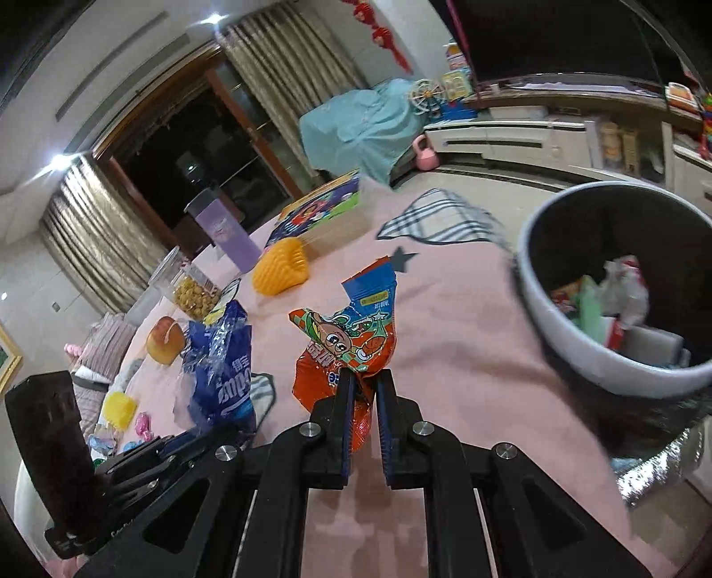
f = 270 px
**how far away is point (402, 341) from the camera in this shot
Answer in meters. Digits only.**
0.207

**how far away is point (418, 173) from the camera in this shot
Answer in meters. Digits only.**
1.797

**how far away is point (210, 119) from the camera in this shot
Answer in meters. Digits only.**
2.364

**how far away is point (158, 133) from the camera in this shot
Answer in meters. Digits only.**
2.113

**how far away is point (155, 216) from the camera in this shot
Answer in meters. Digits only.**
2.054

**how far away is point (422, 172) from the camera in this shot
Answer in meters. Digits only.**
1.773

